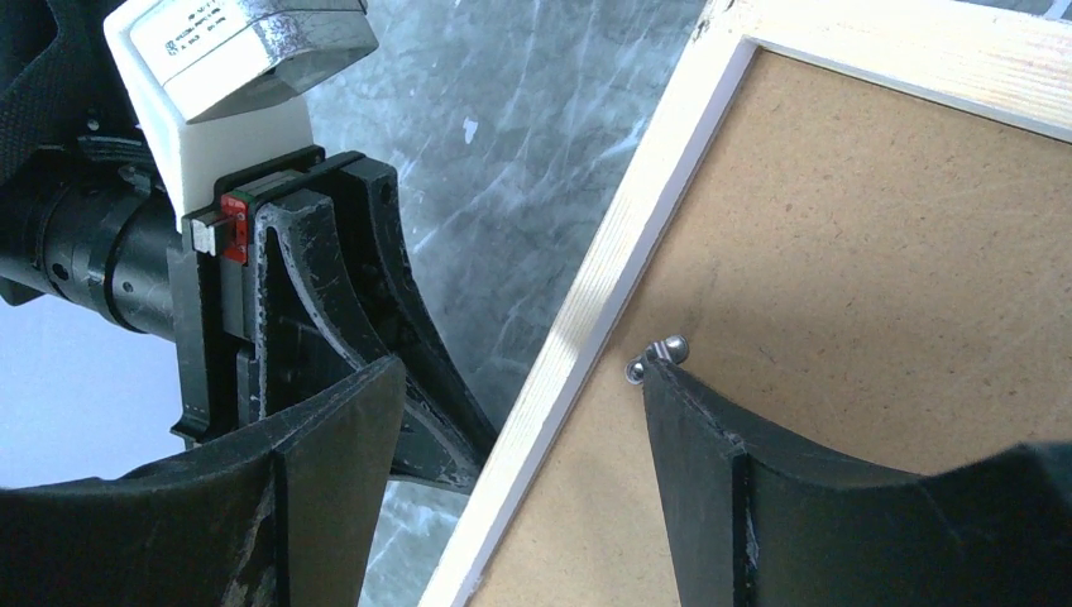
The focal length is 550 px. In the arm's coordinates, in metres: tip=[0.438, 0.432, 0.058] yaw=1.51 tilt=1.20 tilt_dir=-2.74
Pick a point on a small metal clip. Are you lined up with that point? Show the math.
Small metal clip: at (664, 348)
Where the gripper would land if lowered straight down: (590, 369)
Offset right in the image ≈ 0.025 m
Offset up in the image ≈ 0.007 m
Image right, in the arm's axes = (cos(yaw), sin(yaw)) = (cos(1.51), sin(1.51)) = (0.061, 0.998)
Image up, in the arm's axes = (-sin(yaw), cos(yaw)) = (-0.998, 0.061)
Move = offset right · image right + offset up · image up = 0.025 · (0.061, 0.998) + 0.007 · (-0.998, 0.061) = (-0.005, 0.025) m
New position = tip + move = (0.438, 0.432) + (-0.005, 0.025) = (0.433, 0.457) m
Length of the move = √((-0.005)² + 0.025²) = 0.025 m
Lined up (within 0.02 m)? 0.025 ≥ 0.02, so no
